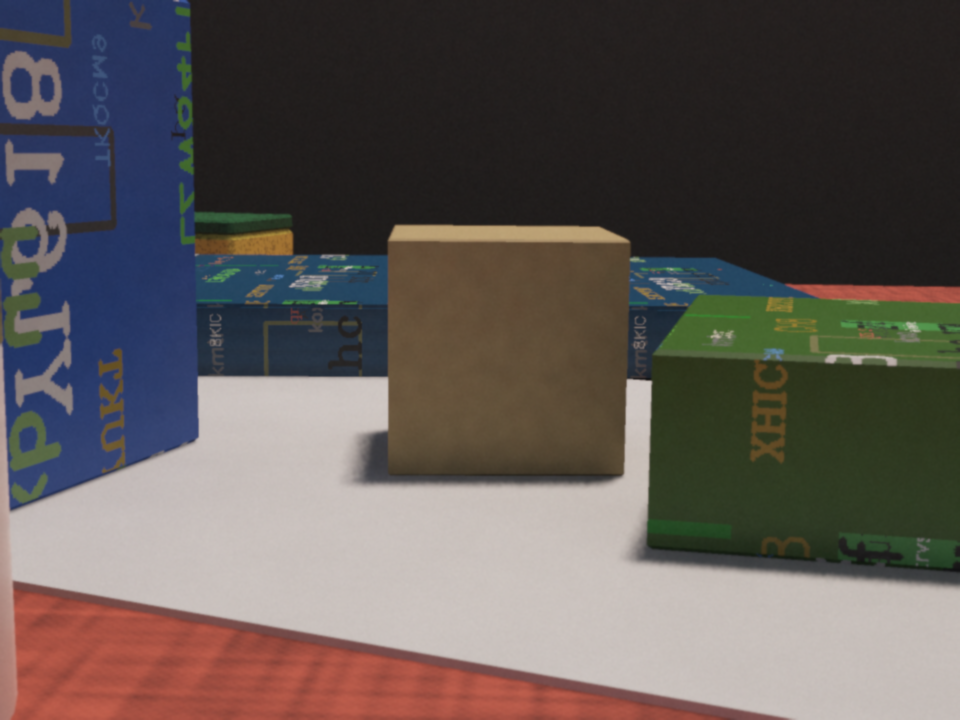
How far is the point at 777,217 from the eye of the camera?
2.788 feet

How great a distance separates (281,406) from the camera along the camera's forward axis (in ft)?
1.047

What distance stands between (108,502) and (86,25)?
0.082 m

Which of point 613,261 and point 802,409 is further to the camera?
point 613,261

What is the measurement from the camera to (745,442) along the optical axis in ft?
0.658

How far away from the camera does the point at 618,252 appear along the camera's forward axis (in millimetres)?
247

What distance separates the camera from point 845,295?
1.953 feet

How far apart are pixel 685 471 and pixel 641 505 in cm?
3.1

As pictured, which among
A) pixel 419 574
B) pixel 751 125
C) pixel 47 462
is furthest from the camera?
pixel 751 125

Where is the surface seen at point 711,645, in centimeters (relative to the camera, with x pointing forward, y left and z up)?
(16.7, -2.8, -3.5)

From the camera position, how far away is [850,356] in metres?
0.197

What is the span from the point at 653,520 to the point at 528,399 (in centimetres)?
5.1

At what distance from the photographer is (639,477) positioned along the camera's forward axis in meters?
0.253

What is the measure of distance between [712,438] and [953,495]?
35 mm

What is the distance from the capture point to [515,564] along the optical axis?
7.83 inches

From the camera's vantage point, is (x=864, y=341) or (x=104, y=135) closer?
(x=864, y=341)

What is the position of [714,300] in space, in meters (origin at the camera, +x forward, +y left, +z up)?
(0.270, -0.046, 0.012)
